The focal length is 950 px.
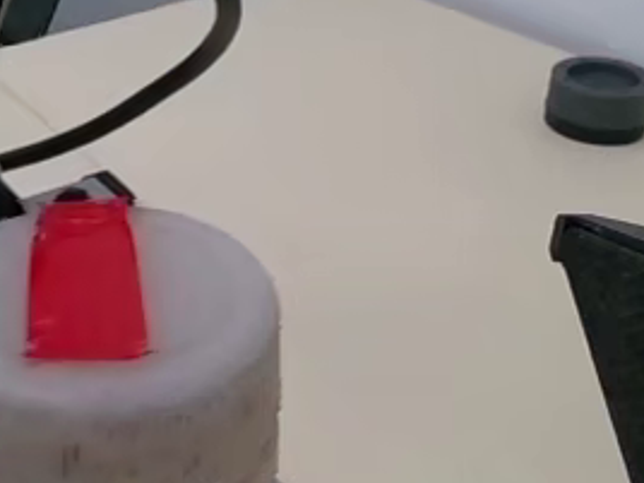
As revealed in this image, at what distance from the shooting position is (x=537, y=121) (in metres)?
0.664

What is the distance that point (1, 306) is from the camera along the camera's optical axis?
0.093m

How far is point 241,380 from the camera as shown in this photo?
0.092m

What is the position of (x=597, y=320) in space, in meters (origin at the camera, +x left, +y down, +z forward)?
(-0.027, 0.008, 0.104)

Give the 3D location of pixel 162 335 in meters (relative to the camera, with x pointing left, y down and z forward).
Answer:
(0.016, 0.009, 0.092)

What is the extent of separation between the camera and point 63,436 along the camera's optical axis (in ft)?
0.277

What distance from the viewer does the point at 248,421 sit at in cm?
9.5

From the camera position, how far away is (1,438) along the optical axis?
86mm

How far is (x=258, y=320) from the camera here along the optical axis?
0.097 m

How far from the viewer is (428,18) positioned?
81.8 cm

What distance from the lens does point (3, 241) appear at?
0.336 feet

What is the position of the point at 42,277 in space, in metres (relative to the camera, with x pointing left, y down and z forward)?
(0.029, 0.004, 0.096)
